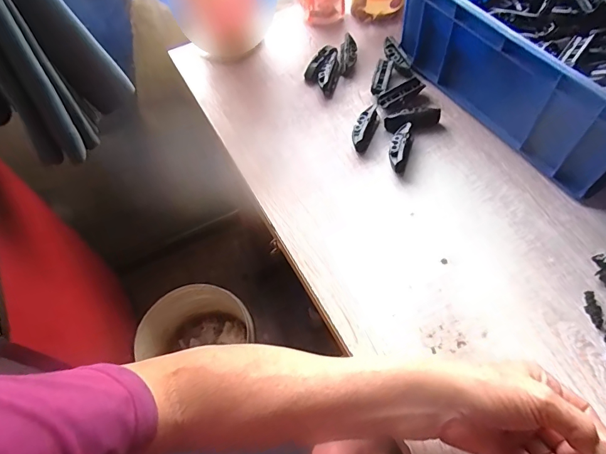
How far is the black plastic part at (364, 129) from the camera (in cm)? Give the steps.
Opposite edges: (376, 104), (356, 151)
Real span ≈ 6.4 cm
Span in pixels = sqrt((376 - 356)^2 + (151 - 104)^2) = 51 px
Focal length ≈ 410 px
Depth = focal length * real span / span in pixels = 410 * 6.4 / 51 = 51.5 cm
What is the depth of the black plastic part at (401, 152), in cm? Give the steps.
Opposite edges: (409, 122), (395, 173)
Real span ≈ 6.4 cm
Span in pixels = sqrt((409 - 395)^2 + (173 - 122)^2) = 53 px
Depth = focal length * real span / span in pixels = 410 * 6.4 / 53 = 49.5 cm
